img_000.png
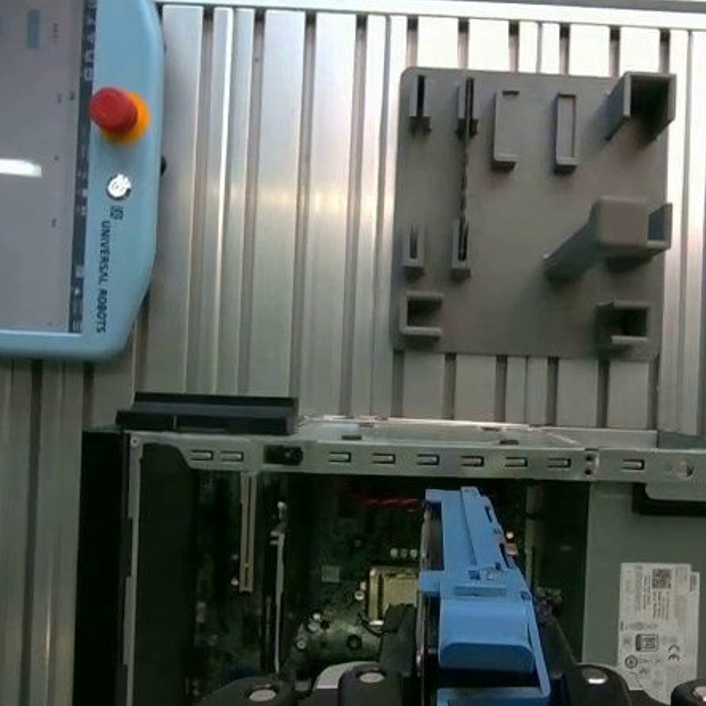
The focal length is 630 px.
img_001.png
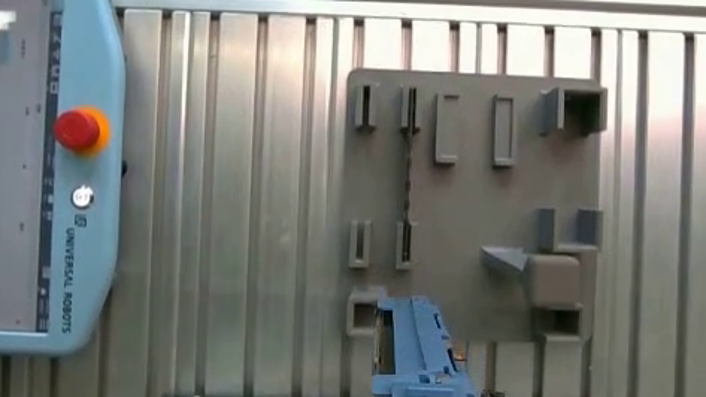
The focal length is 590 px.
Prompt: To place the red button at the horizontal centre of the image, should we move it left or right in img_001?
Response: right

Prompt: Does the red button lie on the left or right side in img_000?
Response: left

